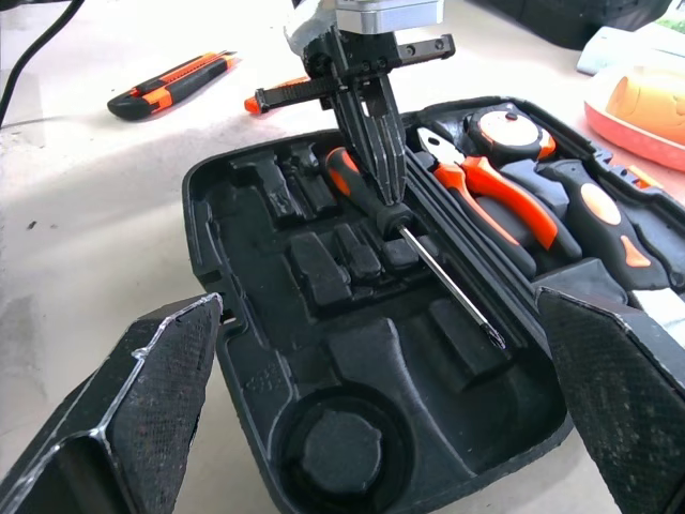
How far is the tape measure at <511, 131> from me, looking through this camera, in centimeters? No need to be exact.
31 cm

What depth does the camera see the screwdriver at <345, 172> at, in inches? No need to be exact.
11 in

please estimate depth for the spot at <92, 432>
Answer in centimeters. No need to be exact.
5 cm

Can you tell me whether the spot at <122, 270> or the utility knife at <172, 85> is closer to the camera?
The spot at <122, 270>

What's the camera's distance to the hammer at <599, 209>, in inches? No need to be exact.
10 in

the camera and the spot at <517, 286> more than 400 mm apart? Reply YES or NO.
NO

